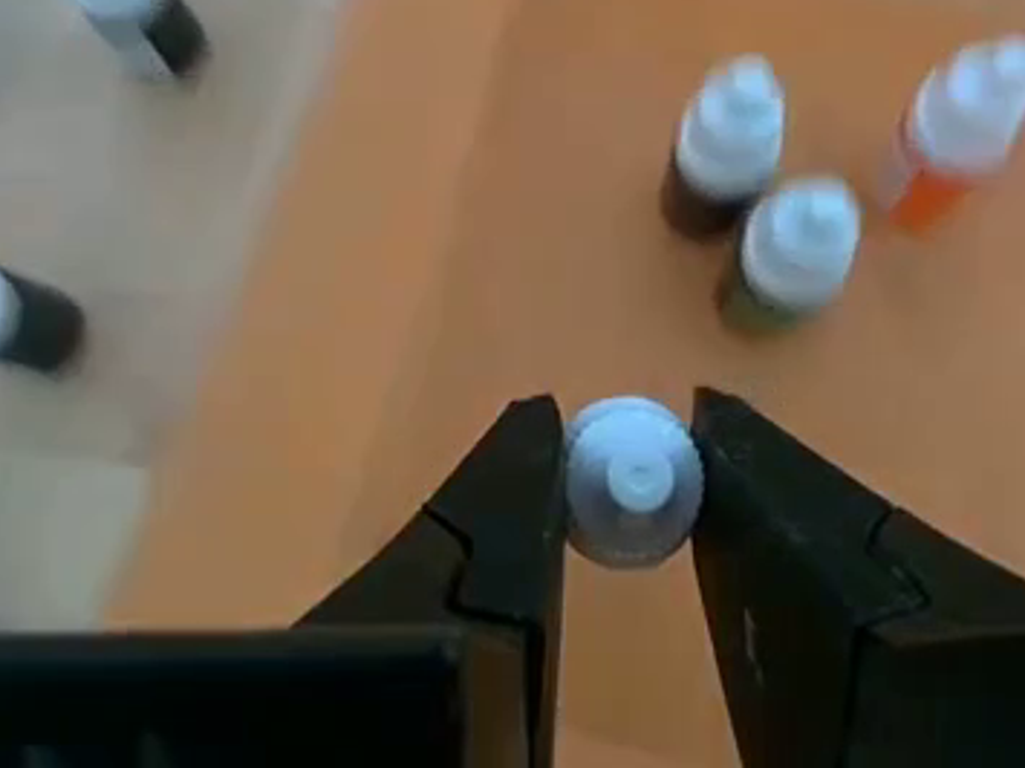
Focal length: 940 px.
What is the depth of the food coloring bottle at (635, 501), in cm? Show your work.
Actual size ~ 1.6 cm
Edge pixels: (635, 399), (635, 567)
Apparent size = 567 - 399 = 168 px
Depth = focal length * actual size / apparent size = 940 * 1.6 / 168 = 9.0 cm
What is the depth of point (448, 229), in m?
0.195
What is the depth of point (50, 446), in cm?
18.3
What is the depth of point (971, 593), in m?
0.061
